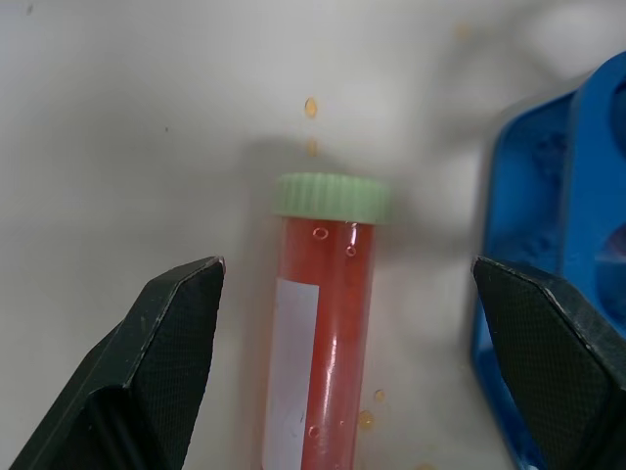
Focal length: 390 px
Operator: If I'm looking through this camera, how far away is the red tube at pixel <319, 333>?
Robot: Approximately 11.1 centimeters
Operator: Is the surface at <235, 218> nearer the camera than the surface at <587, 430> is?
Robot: No
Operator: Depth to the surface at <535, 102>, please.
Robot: Approximately 13.3 centimeters
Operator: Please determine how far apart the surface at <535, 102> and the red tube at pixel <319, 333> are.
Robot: Approximately 11.0 centimeters
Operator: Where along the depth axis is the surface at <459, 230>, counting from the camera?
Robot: Approximately 13.3 centimeters
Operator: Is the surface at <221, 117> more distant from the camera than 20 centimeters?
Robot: No
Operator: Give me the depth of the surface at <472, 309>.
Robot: Approximately 13.3 centimeters
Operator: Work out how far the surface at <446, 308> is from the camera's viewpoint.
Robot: Approximately 13.3 centimeters
